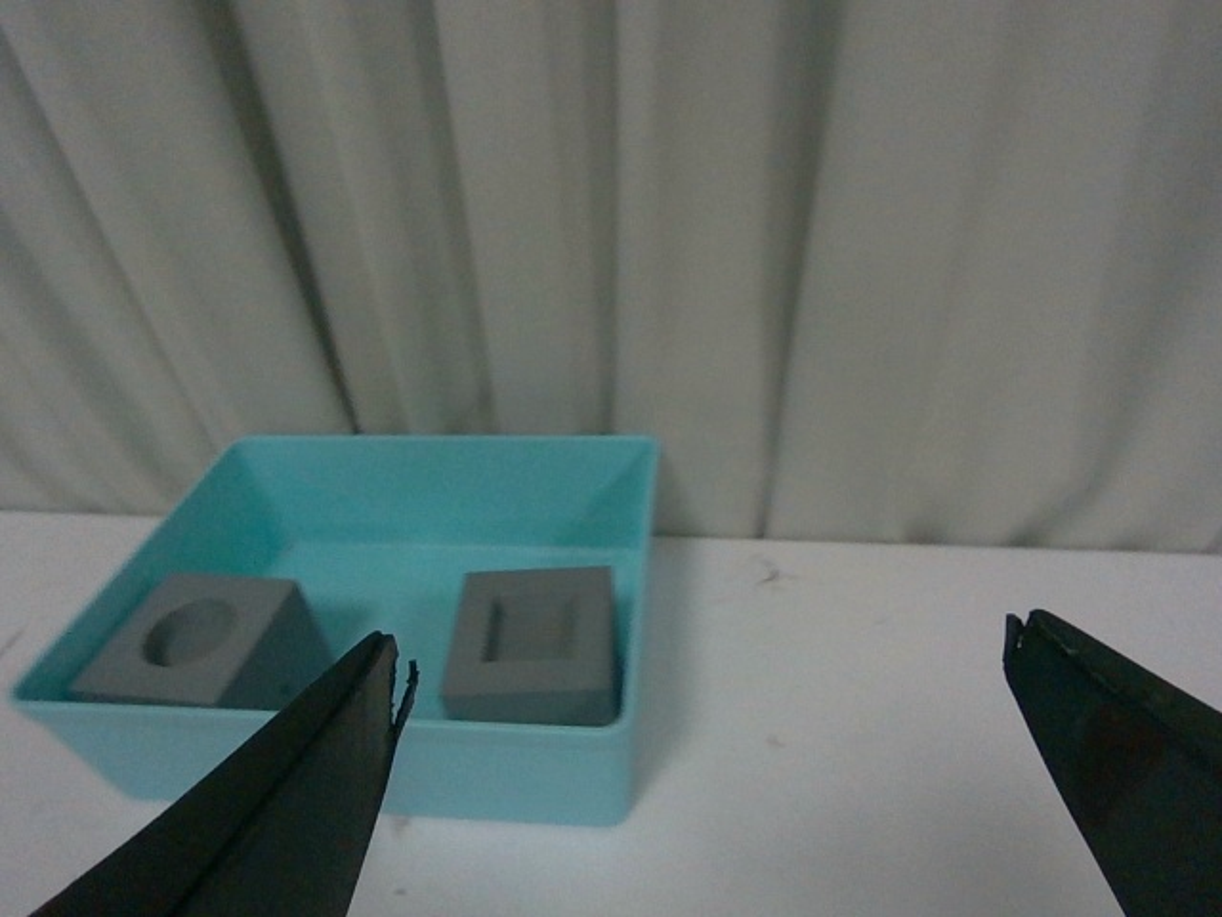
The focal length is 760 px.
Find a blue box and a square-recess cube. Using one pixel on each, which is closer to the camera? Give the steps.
Blue box: pixel (277, 507), depth ≈ 59.0 cm
Square-recess cube: pixel (531, 648), depth ≈ 42.1 cm
Compare the depths: 42.1 < 59.0
Closer: square-recess cube
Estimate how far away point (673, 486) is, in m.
0.560
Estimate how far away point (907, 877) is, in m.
0.384
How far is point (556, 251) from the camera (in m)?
0.445
